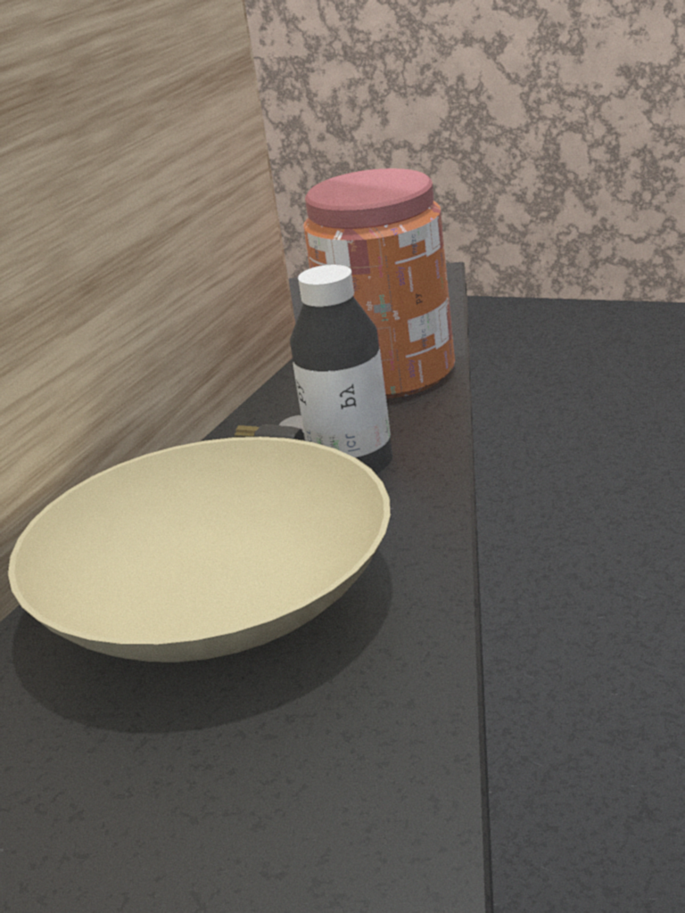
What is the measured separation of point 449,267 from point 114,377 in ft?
1.306

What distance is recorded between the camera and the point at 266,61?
3139 mm

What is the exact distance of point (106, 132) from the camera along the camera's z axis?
2.243ft

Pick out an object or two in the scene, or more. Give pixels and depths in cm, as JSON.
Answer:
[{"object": "bowl", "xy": [201, 547], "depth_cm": 67.7}, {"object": "jar", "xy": [390, 267], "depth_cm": 77.3}]

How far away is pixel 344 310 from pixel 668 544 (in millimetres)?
1533

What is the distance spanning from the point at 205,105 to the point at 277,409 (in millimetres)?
200

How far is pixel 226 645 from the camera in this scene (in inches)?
21.50

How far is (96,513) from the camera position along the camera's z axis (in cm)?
67.7

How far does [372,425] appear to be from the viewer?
719 mm

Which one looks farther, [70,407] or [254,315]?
[254,315]

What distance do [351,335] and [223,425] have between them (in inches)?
6.18

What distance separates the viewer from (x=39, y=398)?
656 millimetres

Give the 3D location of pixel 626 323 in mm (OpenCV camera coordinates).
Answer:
(675, -317, 2943)

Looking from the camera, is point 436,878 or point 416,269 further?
point 416,269

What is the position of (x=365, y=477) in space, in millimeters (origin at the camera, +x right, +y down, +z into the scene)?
(12, 11, 649)

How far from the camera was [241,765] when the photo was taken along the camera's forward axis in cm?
52.5

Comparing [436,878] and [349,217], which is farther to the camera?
[349,217]

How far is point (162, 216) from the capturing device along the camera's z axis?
2.426 ft
